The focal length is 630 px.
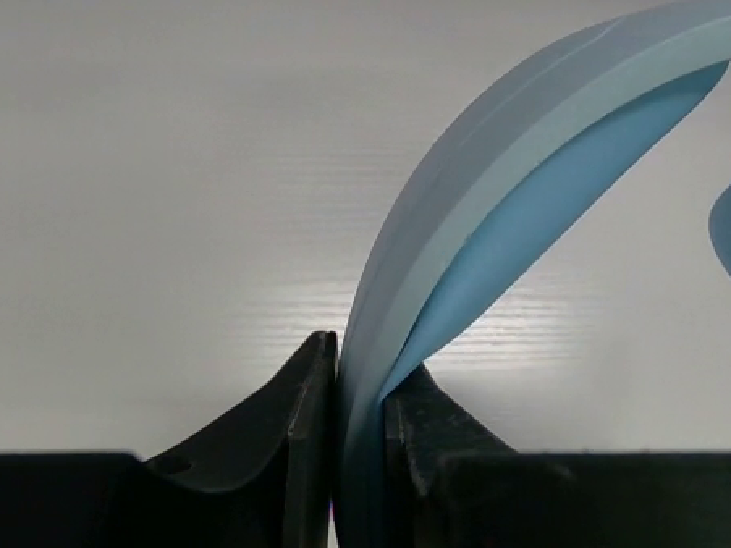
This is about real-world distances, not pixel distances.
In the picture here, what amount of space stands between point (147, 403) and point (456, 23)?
28.8 centimetres

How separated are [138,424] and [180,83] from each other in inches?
7.00

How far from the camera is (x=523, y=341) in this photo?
33.7cm

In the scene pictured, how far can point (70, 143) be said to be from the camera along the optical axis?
31.6cm

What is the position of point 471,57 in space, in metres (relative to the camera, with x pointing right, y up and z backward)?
(0.066, 0.134, -0.390)

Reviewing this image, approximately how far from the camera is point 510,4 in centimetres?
41.1

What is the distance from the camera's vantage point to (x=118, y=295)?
0.979ft

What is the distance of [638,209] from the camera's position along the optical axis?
38.2 cm

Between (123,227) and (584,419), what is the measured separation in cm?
25.4

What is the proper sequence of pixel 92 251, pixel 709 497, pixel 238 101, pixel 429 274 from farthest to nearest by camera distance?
pixel 238 101 → pixel 92 251 → pixel 429 274 → pixel 709 497

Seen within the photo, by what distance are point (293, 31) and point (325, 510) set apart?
312 mm

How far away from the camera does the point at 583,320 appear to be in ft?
1.144

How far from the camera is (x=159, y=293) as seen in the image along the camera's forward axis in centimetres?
30.3

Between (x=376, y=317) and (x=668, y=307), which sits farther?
(x=668, y=307)

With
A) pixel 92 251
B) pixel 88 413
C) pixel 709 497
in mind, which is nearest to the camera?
pixel 709 497

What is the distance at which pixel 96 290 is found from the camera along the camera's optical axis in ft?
0.974

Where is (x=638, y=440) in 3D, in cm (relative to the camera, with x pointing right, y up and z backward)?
(14.6, -8.9, -33.3)

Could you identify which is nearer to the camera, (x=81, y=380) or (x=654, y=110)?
(x=654, y=110)

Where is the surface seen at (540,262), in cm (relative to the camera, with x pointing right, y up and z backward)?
(9.9, 0.6, -35.4)

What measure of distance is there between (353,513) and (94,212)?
244 mm

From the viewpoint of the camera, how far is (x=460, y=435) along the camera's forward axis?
0.084m

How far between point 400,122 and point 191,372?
7.09 inches

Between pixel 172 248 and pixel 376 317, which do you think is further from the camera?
pixel 172 248
